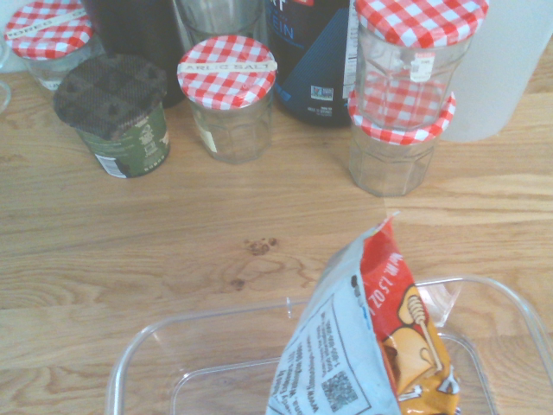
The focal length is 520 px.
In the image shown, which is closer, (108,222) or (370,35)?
(370,35)

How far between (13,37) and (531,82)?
50.6 centimetres

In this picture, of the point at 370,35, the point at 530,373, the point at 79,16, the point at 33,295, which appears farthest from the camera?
the point at 79,16

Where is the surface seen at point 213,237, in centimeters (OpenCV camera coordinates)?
(-5.6, 3.1, 46.3)

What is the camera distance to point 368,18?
32.8cm

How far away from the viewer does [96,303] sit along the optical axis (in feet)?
1.42

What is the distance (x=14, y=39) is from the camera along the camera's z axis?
0.48 metres

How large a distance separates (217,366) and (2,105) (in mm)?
370

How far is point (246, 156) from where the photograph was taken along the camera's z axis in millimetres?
497

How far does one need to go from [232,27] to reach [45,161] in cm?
22.4

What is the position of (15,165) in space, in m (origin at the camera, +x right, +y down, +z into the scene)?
(-0.255, -0.036, 0.515)

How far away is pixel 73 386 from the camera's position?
39.8 cm

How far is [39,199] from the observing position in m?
0.49

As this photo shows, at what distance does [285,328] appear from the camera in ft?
1.36

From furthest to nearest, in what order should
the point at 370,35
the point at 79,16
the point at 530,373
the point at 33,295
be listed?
1. the point at 79,16
2. the point at 33,295
3. the point at 530,373
4. the point at 370,35

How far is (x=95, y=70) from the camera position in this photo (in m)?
0.47

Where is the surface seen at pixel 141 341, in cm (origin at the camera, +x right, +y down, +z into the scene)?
(-10.3, 10.6, 39.9)

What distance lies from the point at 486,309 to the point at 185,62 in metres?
0.32

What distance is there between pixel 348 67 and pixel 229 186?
0.15 meters

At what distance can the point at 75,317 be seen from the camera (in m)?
0.43

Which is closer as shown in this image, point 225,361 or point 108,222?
point 225,361

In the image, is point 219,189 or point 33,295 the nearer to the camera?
point 33,295

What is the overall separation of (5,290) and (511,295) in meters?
0.41
